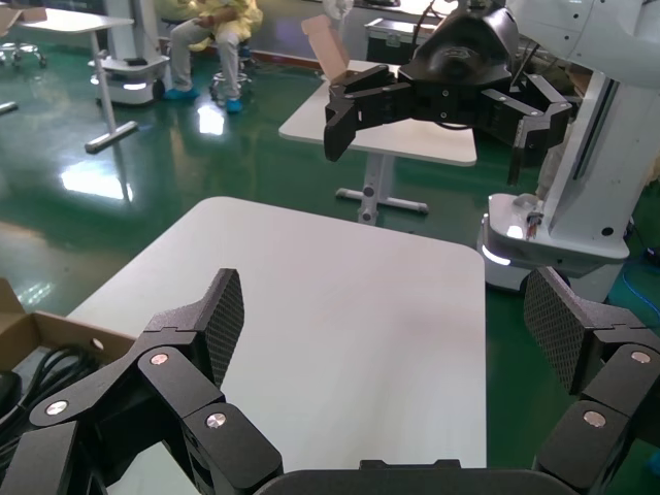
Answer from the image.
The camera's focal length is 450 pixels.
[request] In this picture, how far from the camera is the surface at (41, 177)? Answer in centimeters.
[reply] It's roughly 265.7 cm from the lens.
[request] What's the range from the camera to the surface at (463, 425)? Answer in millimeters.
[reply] 546 mm, roughly.
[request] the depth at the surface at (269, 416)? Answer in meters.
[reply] It's 0.548 m away.
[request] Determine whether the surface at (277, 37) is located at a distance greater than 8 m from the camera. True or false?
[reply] False.
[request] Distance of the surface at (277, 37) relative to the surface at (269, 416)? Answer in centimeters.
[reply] The distance is about 461.5 cm.
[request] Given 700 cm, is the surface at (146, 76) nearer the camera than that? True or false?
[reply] True.
